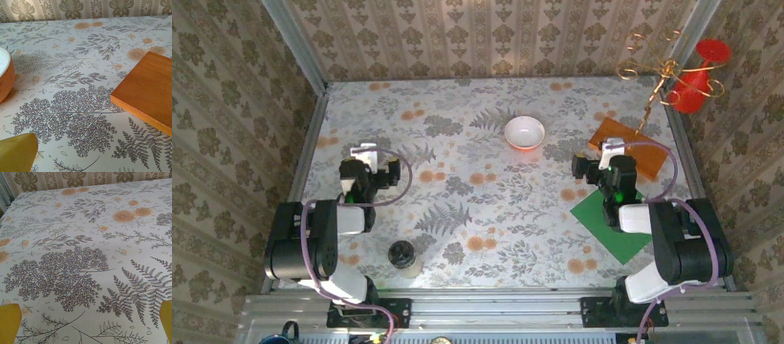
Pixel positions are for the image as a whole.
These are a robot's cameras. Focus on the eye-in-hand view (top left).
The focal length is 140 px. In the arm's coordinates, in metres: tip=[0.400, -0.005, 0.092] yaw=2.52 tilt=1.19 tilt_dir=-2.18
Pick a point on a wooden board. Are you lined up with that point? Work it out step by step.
Wooden board: pixel (168, 93)
Going straight down, the gripper lands at: (110, 167)
Error right in the picture ≈ 0.083 m
Error up in the picture ≈ 0.083 m
Picture right, in the arm's axes = (cos(yaw), sin(yaw)) = (cos(2.52), sin(2.52)) = (-0.813, 0.582)
Picture up, in the arm's axes = (-sin(yaw), cos(yaw)) = (-0.582, -0.813)
Move = error right × picture right + error up × picture up = 0.083 × (-0.813, 0.582) + 0.083 × (-0.582, -0.813) = (-0.116, -0.019) m
Goal = tip + move = (0.400, -0.005) + (-0.116, -0.019) = (0.284, -0.024) m
Distance to move = √((-0.116)² + (-0.019)²) = 0.118 m
Lined up (within 0.02 m)? 0.118 ≥ 0.02, so no
